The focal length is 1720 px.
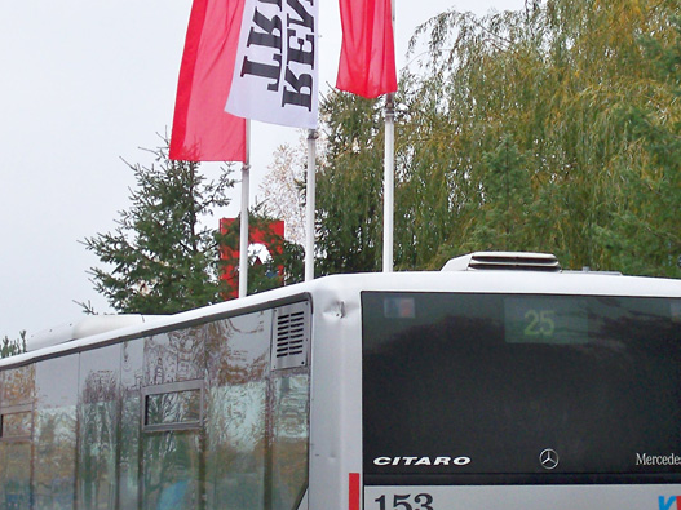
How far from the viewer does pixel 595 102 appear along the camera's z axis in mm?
22397

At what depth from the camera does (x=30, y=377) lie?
1492cm

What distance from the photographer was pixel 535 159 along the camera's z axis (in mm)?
22579

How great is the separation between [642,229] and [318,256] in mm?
16880

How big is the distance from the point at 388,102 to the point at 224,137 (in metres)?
2.02

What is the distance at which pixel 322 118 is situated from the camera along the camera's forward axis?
34.9m

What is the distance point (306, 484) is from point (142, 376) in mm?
3205

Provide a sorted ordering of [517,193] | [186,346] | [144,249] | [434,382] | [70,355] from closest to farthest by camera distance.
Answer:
[434,382] → [186,346] → [70,355] → [517,193] → [144,249]

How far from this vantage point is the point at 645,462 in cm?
911

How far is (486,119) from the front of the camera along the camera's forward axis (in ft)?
82.5

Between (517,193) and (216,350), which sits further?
(517,193)

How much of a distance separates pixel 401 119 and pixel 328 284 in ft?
61.4

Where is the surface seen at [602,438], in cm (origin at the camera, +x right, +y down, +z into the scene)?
(140, 98, 909)

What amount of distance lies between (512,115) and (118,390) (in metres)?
13.3

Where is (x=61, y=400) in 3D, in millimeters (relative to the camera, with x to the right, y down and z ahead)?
(-2251, 1178, 13850)

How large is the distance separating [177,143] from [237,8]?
1766 mm

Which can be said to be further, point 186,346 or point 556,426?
point 186,346

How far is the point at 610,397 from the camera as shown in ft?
30.0

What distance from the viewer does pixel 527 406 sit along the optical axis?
9.03 metres

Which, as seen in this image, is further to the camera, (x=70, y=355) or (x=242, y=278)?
(x=242, y=278)

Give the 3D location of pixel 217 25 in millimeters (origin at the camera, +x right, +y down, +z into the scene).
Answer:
(-1455, -2726, 20595)

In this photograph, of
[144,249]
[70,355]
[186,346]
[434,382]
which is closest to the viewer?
[434,382]

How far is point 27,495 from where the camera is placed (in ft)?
48.3
